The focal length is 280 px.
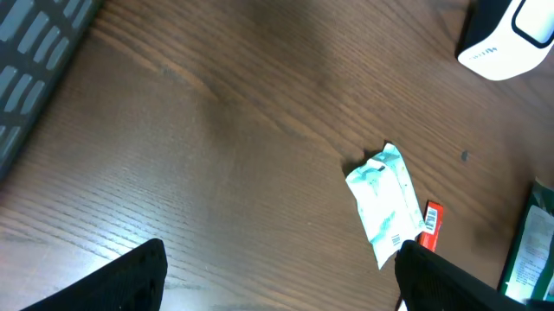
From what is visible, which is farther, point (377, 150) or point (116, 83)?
point (377, 150)

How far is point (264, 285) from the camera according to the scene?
0.308 metres

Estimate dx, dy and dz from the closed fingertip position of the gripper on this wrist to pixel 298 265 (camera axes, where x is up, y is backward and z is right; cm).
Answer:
(-9.1, -22.5, 2.3)

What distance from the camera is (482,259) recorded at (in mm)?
408

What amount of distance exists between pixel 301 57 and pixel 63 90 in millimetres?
236

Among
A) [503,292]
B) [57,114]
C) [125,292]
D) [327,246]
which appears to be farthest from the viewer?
[503,292]

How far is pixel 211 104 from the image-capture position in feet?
0.948

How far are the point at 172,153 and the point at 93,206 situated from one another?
8.6cm

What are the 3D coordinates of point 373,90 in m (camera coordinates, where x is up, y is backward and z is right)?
(0.082, -0.348, 0.117)

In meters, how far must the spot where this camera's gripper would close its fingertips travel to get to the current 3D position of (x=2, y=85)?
0.182

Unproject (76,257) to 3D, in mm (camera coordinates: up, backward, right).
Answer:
(-93, -254, -185)

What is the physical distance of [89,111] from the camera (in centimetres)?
25.6

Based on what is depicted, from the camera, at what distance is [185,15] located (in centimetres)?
28.0

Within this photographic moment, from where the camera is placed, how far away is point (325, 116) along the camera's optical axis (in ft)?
1.076

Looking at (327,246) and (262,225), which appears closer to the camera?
(262,225)

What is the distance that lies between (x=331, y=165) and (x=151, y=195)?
19.8cm

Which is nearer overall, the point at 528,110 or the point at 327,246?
the point at 327,246

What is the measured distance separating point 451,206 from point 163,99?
0.392 metres

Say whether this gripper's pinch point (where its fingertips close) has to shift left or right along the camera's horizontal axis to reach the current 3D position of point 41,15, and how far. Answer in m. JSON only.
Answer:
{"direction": "left", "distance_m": 0.136}

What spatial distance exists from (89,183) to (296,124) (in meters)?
0.212

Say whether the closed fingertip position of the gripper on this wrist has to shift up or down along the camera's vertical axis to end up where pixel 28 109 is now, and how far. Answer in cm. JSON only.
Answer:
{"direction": "up", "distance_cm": 6.8}

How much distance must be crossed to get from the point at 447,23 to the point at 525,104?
18.9 centimetres

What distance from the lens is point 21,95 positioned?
7.19 inches

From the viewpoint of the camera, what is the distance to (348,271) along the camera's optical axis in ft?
1.115

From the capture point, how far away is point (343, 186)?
0.336 metres

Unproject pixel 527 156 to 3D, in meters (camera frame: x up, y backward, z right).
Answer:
(-0.001, -0.436, 0.389)

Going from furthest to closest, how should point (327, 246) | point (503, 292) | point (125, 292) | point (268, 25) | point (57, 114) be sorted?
point (503, 292), point (327, 246), point (268, 25), point (57, 114), point (125, 292)
